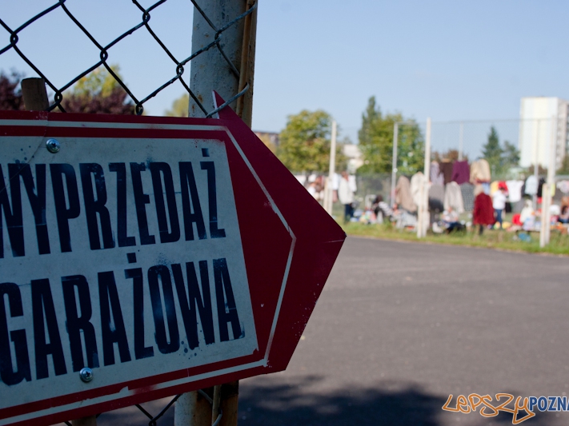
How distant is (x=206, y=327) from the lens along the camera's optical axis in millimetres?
1095

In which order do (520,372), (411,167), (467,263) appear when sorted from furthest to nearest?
(411,167), (467,263), (520,372)

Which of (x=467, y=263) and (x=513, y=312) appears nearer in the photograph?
(x=513, y=312)

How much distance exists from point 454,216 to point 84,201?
1687cm

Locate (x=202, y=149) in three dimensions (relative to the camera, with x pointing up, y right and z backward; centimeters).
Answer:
(12, -16, -115)

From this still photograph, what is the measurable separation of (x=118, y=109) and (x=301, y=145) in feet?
57.6

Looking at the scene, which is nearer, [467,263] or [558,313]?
[558,313]

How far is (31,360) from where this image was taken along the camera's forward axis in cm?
91

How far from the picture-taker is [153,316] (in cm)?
103

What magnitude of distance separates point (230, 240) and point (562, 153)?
2068cm

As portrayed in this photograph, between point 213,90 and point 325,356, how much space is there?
4.33m

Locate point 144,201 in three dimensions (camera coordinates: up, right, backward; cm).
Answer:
(2, -25, -106)

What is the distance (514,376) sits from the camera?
4.75 meters

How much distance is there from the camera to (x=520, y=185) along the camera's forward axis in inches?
656

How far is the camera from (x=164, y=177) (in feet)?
3.58

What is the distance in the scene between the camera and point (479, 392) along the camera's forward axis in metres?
4.35

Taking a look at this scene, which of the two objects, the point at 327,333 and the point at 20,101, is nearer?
the point at 327,333

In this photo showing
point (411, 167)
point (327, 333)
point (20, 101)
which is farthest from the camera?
point (411, 167)

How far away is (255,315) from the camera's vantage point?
117cm

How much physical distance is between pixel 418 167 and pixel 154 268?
20.4m

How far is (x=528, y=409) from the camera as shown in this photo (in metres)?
4.11

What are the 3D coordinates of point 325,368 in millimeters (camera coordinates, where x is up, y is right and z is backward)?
(-1294, 340, -4923)

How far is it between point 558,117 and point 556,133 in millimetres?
477
